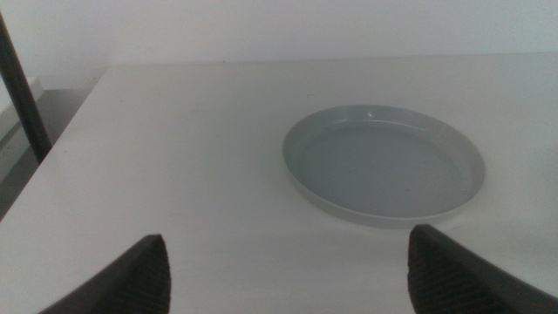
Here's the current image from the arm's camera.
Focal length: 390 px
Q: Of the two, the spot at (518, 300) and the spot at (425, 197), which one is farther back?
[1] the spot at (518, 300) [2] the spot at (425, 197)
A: [2] the spot at (425, 197)
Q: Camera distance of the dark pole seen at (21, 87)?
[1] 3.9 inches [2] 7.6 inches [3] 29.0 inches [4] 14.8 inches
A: [4] 14.8 inches
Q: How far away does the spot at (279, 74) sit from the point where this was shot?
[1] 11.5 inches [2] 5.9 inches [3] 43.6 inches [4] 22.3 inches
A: [4] 22.3 inches
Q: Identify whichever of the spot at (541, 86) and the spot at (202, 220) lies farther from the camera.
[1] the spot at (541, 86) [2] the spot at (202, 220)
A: [1] the spot at (541, 86)
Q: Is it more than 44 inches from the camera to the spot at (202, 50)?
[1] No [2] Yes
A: [1] No
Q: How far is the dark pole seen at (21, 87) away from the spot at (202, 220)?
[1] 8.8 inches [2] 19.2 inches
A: [1] 8.8 inches
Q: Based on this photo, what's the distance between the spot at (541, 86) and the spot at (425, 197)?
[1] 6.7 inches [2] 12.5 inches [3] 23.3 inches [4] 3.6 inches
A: [2] 12.5 inches
